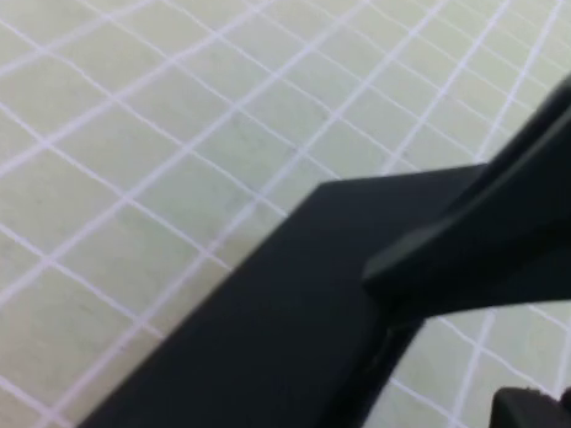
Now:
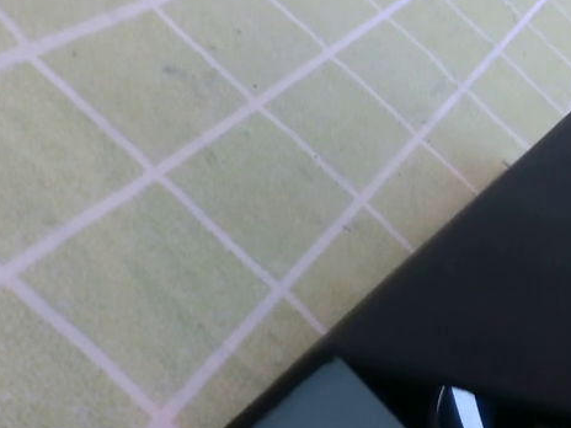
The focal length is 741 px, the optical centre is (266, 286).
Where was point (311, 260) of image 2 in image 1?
[85, 384]
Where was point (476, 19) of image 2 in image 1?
[286, 127]
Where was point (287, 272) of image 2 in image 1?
[59, 399]
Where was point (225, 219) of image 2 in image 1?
[6, 366]
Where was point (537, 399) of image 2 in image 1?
on the gripper
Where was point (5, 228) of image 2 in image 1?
out of view
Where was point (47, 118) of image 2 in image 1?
out of view
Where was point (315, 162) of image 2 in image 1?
[100, 299]
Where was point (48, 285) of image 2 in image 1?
out of view
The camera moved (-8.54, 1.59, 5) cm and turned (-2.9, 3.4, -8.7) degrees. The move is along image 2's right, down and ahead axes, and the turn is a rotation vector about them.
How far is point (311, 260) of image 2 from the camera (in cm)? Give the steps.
Same point in image 1: (85, 384)
Lens distortion: small
Without the rotation = (85, 384) rotated by (2.9, -3.4, 8.7) degrees = (29, 315)
Disparity in x = 29 - 311 = -282 px
Pixels from centre = 29 - 266 = -237 px
Depth = (focal length · move right - pixels from centre · move ahead) / disparity = (741 · (-8.54) - (-237) · 5) / (-282) = (-6328.14 - (-1185)) / (-282) = -5143.14 / (-282) = 18.2 cm
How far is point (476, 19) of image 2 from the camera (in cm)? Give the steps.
Same point in image 1: (286, 127)
Lens distortion: small
Without the rotation = (286, 127) rotated by (2.9, -3.4, 8.7) degrees = (269, 89)
Disparity in x = 269 - 476 = -207 px
Pixels from centre = 269 - 266 = 3 px
Depth = (focal length · move right - pixels from centre · move ahead) / disparity = (741 · (-8.54) - 3 · 5) / (-207) = (-6328.14 - 15) / (-207) = -6343.14 / (-207) = 30.6 cm
